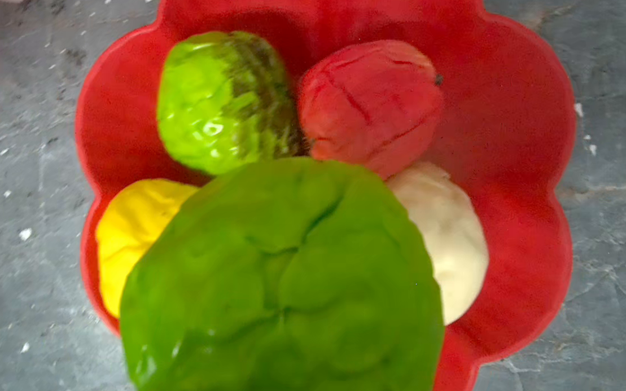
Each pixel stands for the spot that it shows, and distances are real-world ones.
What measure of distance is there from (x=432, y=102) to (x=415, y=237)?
0.11 m

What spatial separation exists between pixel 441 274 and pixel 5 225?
0.27 meters

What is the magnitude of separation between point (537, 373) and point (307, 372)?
0.815 feet

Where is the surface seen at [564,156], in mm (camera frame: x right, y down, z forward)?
(120, -18, 189)

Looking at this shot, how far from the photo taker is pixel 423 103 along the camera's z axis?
17.5 centimetres

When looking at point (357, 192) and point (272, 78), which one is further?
point (272, 78)

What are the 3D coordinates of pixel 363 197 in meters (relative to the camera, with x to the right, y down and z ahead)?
(0.010, 0.000, 0.082)

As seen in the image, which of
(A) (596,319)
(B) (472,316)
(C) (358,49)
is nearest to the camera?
(C) (358,49)

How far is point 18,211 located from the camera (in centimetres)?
23.9

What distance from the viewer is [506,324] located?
0.20 metres

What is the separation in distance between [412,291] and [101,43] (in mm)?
243

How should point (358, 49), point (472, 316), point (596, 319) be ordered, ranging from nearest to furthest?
point (358, 49)
point (472, 316)
point (596, 319)

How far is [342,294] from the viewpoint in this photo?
6.9 cm

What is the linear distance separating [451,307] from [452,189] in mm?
52

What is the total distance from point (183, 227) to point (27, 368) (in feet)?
0.85

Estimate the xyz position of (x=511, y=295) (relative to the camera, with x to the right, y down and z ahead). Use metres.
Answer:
(0.102, 0.048, 0.206)

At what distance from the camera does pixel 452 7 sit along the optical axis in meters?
0.19

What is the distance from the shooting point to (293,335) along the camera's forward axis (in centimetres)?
6.5

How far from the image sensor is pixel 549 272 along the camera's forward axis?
195 mm

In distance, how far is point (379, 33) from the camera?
214 mm

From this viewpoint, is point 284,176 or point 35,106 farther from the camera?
point 35,106

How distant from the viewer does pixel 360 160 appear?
0.18 metres

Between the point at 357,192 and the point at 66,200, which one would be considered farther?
the point at 66,200
